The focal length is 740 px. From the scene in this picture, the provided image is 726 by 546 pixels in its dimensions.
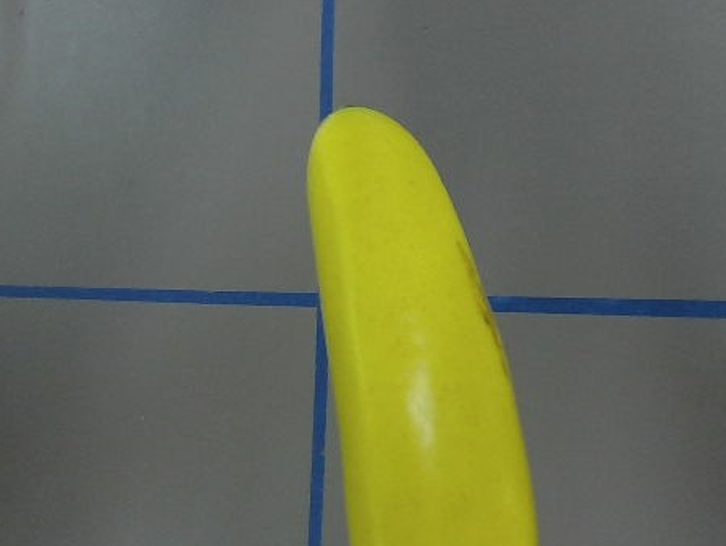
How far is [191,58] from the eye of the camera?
0.578 meters

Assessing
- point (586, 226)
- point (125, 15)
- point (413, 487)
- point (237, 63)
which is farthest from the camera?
point (125, 15)

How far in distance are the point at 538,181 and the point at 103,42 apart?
387mm

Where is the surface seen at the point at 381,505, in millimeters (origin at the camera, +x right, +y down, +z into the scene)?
(4, 44, 141)

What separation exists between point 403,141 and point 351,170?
0.67 inches

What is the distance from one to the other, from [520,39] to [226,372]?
1.018 ft

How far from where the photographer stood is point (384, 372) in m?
0.148

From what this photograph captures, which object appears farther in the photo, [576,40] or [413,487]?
[576,40]

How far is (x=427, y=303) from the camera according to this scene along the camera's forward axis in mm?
153

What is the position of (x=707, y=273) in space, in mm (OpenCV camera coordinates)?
(196, 0, 414)

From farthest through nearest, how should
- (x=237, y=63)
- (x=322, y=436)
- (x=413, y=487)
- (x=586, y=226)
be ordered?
(x=237, y=63), (x=322, y=436), (x=586, y=226), (x=413, y=487)

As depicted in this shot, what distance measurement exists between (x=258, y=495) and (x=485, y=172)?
0.275 m

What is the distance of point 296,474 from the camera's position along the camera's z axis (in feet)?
1.693

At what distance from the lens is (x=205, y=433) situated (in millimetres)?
550

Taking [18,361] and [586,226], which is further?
[18,361]

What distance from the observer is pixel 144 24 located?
1.967ft

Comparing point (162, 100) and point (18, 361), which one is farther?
point (18, 361)

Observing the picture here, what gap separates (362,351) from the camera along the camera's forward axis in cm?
15.2

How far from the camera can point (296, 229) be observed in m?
0.528

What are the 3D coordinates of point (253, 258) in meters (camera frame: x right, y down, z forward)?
(-0.080, -0.011, 0.543)

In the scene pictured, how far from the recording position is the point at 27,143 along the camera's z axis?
0.647m

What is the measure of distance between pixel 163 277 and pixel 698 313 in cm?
38.1

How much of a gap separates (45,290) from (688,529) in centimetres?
51.4
